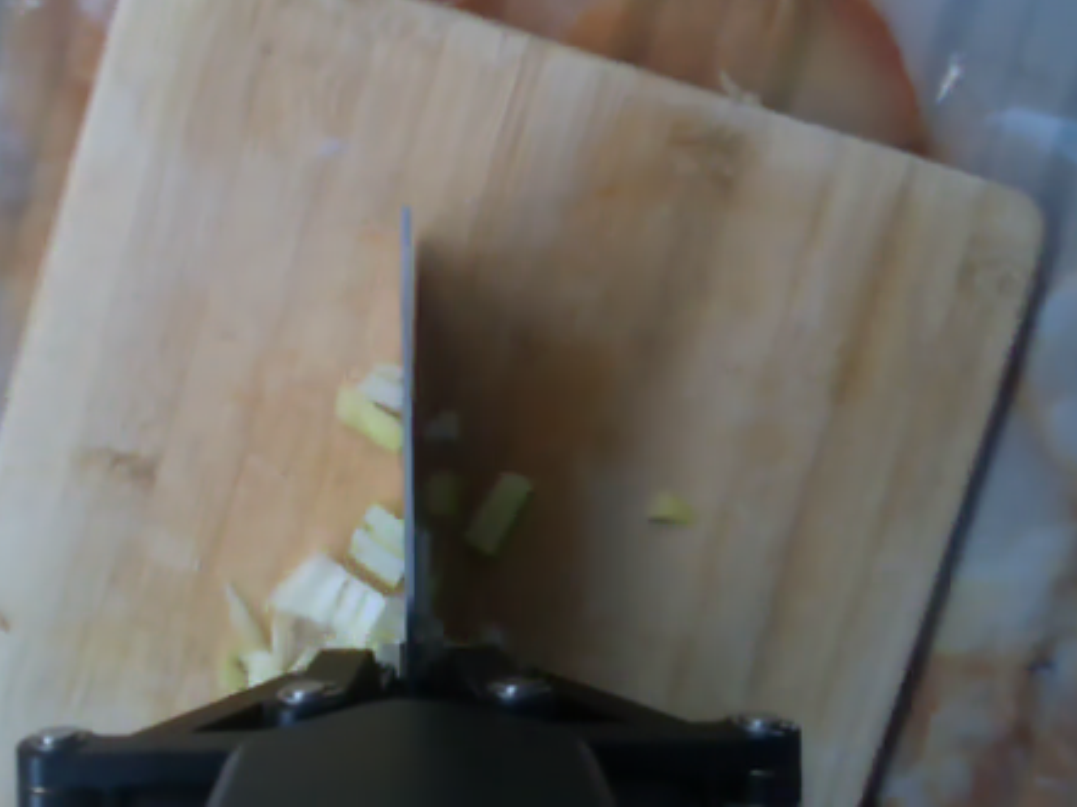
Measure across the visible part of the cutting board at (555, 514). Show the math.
True size ≈ 23.4 cm
Edge pixels: (22, 357), (917, 621)
Size in pixels = √((917 - 22)² + (621 - 357)²) = 933 px
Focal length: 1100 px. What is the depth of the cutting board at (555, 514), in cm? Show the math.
Distance = focal length × true size / size in pixels = 1100 × 23.4 / 933 = 27.6 cm
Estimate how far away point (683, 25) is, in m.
0.29
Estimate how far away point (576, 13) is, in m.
0.29
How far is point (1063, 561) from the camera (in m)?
0.30
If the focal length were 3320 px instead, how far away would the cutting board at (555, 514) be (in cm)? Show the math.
Distance = focal length × true size / size in pixels = 3320 × 23.4 / 933 = 83.3 cm
